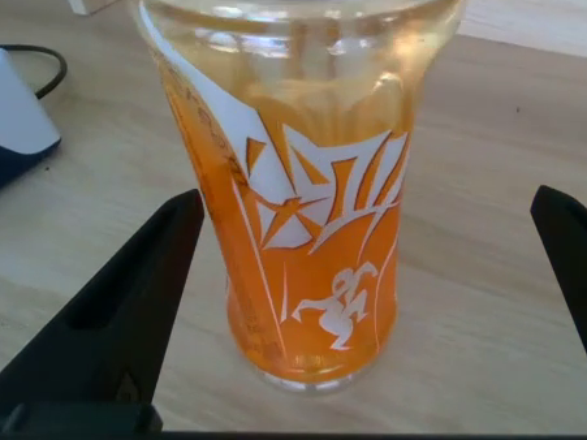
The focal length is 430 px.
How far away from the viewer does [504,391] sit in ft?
0.529

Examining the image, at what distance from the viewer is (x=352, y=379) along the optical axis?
6.70 inches

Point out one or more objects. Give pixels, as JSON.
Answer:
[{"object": "orange bottle", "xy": [314, 272]}]

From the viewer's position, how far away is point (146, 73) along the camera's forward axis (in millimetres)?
336

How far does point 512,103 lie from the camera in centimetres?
28.2

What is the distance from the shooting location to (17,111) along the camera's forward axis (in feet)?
0.874

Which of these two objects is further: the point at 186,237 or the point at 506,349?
the point at 506,349

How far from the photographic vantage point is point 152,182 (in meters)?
0.254

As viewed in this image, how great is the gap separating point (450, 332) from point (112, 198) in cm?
19.2

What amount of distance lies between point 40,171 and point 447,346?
25.4 cm

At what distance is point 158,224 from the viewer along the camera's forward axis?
10.6 centimetres

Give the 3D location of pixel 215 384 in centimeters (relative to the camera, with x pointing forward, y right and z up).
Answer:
(17.4, -3.1, -6.6)

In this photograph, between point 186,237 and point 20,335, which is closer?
point 186,237

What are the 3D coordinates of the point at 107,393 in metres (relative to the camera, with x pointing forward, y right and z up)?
(0.072, -0.030, -0.028)

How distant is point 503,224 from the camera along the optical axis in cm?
21.5

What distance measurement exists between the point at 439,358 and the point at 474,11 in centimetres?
30.8

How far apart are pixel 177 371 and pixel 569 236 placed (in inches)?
5.97

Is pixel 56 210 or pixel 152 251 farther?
pixel 56 210
